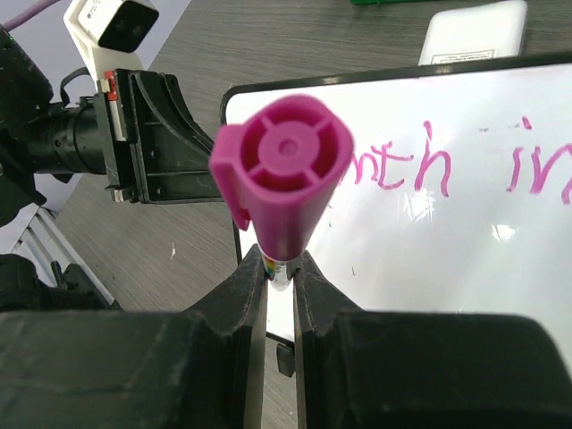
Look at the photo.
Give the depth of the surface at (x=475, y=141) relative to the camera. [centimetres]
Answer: The range from the camera to the surface at (x=475, y=141) is 18.0 cm.
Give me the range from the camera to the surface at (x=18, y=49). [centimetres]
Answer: The surface at (x=18, y=49) is at a depth of 25.8 cm.
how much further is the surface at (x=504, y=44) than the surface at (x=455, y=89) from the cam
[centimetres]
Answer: Subtracting the depth of the surface at (x=455, y=89) from that of the surface at (x=504, y=44) gives 8.8 cm.
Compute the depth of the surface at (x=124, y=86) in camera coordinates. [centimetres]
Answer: The picture puts the surface at (x=124, y=86) at a depth of 25.0 cm.
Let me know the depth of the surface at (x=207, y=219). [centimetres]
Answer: Measured from the camera, the surface at (x=207, y=219) is 42.6 cm away.
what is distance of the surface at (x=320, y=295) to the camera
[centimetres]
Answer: The picture puts the surface at (x=320, y=295) at a depth of 9.1 cm.
